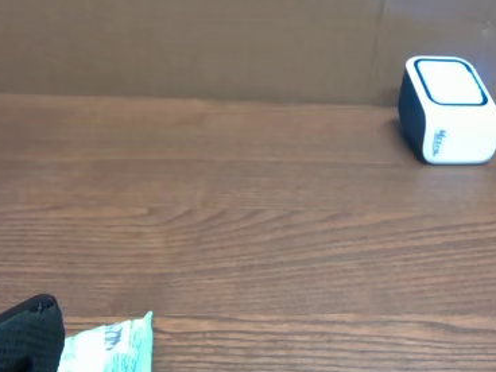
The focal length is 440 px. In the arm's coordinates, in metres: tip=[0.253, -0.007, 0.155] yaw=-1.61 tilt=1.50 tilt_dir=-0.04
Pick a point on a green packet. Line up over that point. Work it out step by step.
Green packet: at (104, 367)
Where the gripper would land: below the image
Offset right in the image: about -0.084 m
Offset up in the image: about 0.078 m
Image right, in the arm's axes = (cos(yaw), sin(yaw)) = (cos(-1.61), sin(-1.61)) = (-0.039, -0.999)
Image up, in the arm's axes = (-sin(yaw), cos(yaw)) = (0.999, -0.039)
Move = offset right * image right + offset up * image up = -0.084 * (-0.039, -0.999) + 0.078 * (0.999, -0.039) = (0.081, 0.081) m
Goal = tip + move = (0.253, -0.007) + (0.081, 0.081) = (0.334, 0.074) m
Length of the move = sqrt(0.081^2 + 0.081^2) = 0.115 m
Lined up before moving (within 0.02 m)? 0.115 >= 0.02, so no
